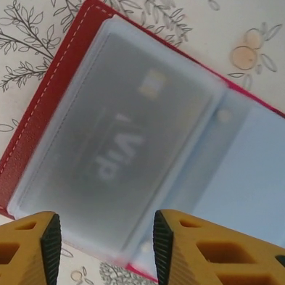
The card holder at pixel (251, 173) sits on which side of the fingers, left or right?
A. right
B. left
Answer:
A
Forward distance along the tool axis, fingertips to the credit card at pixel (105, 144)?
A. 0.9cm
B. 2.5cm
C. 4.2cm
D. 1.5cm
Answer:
C
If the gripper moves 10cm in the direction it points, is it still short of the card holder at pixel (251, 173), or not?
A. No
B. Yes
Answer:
A
